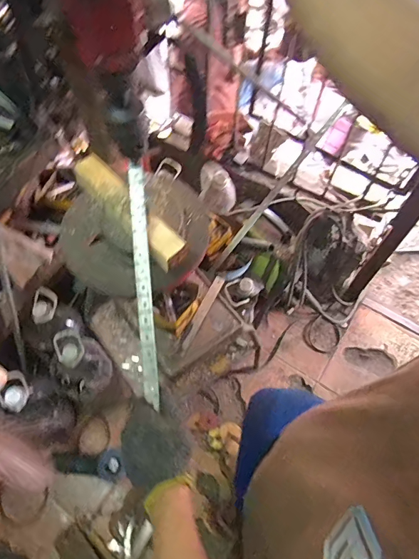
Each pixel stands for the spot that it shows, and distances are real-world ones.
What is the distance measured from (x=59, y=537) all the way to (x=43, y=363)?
0.504 m

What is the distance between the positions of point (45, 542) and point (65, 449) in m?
0.251

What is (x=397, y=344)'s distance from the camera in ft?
4.889

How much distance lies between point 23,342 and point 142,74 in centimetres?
81.2

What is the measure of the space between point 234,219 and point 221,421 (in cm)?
67.5

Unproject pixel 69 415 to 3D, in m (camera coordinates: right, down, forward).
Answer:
(-0.431, 0.418, 1.218)

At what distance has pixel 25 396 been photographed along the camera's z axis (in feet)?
3.336

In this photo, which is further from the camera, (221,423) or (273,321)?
(273,321)

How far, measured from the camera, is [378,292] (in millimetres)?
1734

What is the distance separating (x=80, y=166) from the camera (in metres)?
0.608

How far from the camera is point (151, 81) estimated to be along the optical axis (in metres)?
1.073

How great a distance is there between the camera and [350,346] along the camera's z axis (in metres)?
1.477

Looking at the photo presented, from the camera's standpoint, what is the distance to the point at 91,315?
1232 mm

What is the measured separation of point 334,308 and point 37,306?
109.0 cm

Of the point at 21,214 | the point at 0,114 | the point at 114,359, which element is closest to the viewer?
the point at 0,114

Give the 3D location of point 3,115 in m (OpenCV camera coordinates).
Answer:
(-0.429, -0.341, 0.826)

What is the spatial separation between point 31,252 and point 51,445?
1.915 ft

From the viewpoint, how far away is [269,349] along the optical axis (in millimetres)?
1486

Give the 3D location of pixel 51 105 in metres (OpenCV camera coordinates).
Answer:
(-0.345, -0.381, 0.866)

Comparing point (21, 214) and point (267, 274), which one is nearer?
point (21, 214)

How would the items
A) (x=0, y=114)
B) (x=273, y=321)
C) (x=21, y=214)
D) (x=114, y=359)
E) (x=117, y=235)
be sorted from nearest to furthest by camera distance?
(x=117, y=235), (x=0, y=114), (x=21, y=214), (x=114, y=359), (x=273, y=321)

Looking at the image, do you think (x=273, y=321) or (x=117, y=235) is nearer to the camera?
(x=117, y=235)

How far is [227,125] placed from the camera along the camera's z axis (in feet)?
4.015
